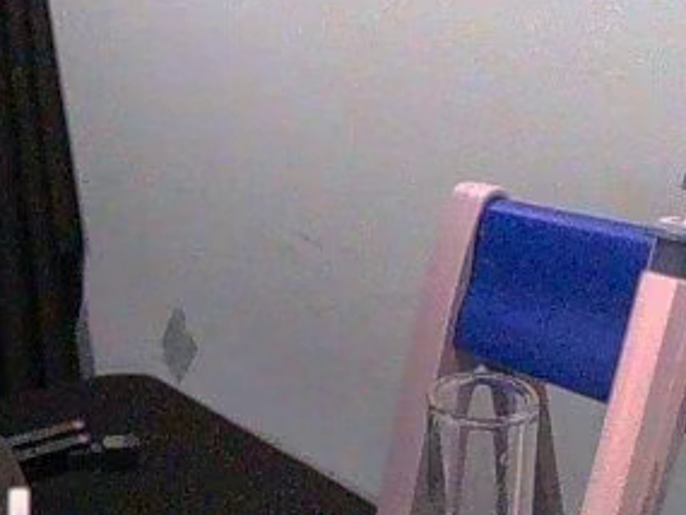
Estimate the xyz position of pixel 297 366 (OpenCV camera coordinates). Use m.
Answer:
(-0.035, 0.088, 0.768)

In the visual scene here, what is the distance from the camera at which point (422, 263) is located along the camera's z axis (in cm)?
62.6

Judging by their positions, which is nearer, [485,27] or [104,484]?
[485,27]

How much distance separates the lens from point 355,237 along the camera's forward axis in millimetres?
677

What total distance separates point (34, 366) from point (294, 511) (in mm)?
471

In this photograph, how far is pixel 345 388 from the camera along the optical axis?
72.1cm

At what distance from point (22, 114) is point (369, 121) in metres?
0.50

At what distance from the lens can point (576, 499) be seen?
1.778 ft

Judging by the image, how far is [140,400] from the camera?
0.91 meters

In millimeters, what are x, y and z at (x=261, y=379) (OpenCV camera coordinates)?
(-68, 104, 814)

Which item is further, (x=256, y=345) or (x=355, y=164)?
(x=256, y=345)

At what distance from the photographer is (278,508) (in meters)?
0.69

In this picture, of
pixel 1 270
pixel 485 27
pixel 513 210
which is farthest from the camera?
pixel 1 270

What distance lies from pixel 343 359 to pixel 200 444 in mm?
171

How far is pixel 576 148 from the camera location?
506 millimetres

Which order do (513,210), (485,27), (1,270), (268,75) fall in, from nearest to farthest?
(513,210), (485,27), (268,75), (1,270)

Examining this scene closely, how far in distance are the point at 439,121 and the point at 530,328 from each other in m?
0.23

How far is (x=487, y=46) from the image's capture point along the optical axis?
545 mm

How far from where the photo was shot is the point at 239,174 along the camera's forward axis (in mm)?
783

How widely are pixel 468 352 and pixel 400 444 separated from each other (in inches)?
2.08

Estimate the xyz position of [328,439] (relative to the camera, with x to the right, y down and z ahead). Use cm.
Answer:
(-1.0, 14.4, 75.1)

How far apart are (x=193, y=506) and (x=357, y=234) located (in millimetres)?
234
